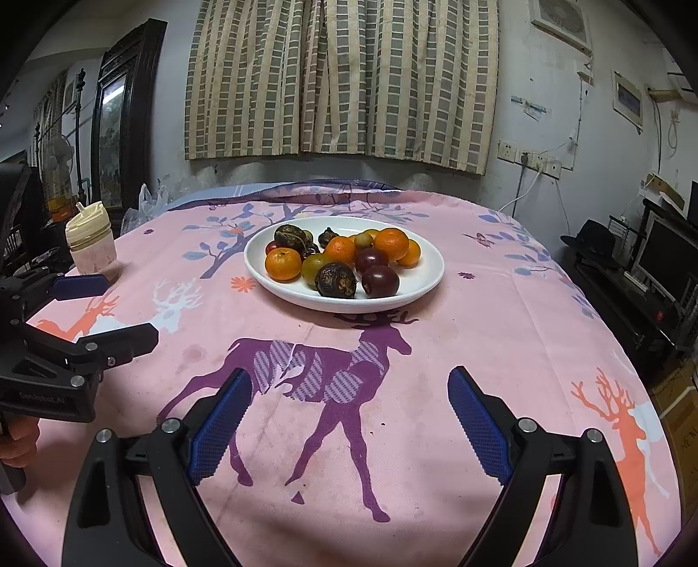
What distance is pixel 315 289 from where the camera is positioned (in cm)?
30.0

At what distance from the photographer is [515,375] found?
0.206m

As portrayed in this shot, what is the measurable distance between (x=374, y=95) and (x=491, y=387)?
3.556 ft

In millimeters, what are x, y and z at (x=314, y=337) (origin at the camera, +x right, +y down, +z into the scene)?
(-33, 37, 243)

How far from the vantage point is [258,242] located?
34.8cm

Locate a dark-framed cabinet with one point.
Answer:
(122, 127)

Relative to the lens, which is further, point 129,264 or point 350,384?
point 129,264

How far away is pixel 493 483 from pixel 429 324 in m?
0.169

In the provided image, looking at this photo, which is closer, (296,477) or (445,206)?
(296,477)

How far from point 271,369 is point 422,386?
12.4cm

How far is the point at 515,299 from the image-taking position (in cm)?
30.7

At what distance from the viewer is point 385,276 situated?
27.0 cm

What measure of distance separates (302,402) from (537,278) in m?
0.385

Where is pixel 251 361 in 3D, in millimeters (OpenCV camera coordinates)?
(-85, 55, 214)

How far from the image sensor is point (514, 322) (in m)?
0.269

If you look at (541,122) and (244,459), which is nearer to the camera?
(244,459)

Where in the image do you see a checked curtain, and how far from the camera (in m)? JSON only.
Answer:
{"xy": [340, 79], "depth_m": 0.788}

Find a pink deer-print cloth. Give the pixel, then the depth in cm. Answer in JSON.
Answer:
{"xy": [480, 332], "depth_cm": 25.7}

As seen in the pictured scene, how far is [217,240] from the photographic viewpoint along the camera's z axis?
416mm

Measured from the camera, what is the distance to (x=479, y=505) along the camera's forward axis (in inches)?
4.53
